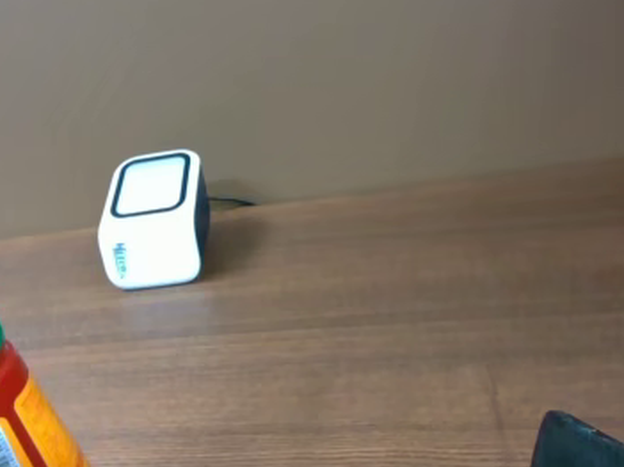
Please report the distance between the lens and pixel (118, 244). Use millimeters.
493
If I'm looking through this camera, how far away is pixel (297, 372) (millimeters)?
387
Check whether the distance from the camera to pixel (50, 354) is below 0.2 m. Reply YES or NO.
NO
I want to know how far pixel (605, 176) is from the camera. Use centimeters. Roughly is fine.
57
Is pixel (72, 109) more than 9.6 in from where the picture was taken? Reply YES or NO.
YES
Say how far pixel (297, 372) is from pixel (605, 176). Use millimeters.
372
